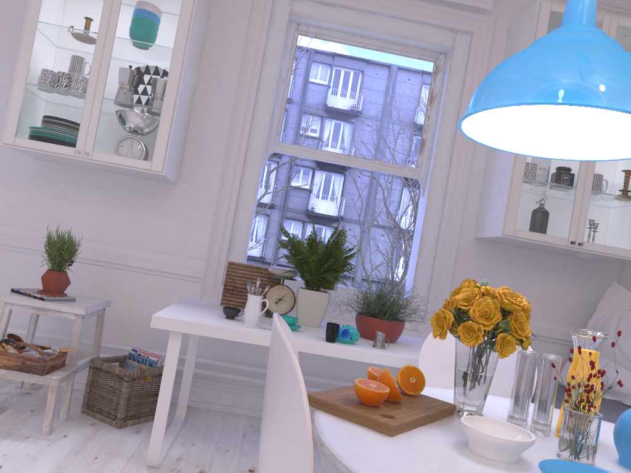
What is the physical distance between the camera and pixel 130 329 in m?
3.15

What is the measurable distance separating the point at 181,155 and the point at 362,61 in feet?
4.18

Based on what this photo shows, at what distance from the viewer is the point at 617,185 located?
297cm

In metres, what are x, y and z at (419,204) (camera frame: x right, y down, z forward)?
(0.67, -0.20, 3.48)

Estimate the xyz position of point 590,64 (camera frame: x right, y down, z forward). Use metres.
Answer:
(0.66, -0.41, 1.31)

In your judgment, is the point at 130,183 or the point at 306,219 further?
the point at 306,219

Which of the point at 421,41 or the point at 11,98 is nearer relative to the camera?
the point at 11,98

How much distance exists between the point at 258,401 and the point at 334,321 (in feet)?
2.10

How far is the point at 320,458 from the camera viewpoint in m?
1.09

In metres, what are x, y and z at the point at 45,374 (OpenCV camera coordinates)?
(-1.16, 0.59, 2.34)

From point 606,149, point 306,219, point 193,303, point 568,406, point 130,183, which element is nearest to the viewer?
point 568,406

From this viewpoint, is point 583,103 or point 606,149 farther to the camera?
point 606,149

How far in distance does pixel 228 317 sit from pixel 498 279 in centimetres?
175

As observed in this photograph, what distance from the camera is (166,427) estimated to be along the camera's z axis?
269 cm

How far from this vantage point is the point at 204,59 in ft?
10.5

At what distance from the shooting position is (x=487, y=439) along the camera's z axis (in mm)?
1048

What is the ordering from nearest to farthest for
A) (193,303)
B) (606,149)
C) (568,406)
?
(568,406), (606,149), (193,303)

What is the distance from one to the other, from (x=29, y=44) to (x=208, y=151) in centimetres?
104

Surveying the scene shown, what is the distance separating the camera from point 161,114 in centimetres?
280

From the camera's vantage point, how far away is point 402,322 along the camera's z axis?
2.55 meters

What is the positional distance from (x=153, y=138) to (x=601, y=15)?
2.50 metres

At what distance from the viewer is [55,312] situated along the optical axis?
8.44 ft

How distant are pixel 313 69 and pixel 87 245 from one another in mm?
1716
